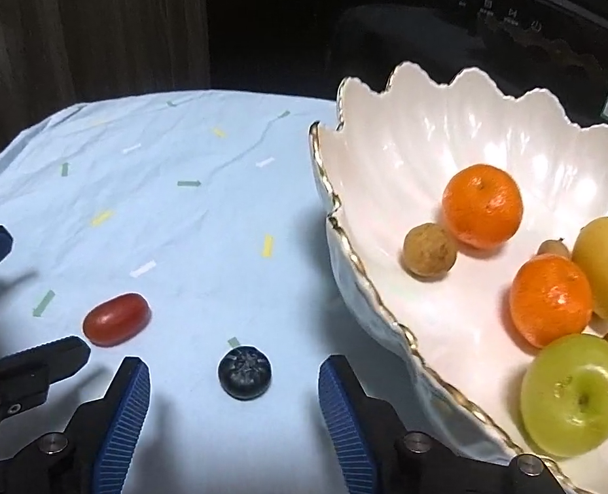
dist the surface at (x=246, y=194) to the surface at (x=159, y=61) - 44.0cm
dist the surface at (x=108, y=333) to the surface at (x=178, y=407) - 4.4cm
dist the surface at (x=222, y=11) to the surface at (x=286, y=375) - 53.8cm
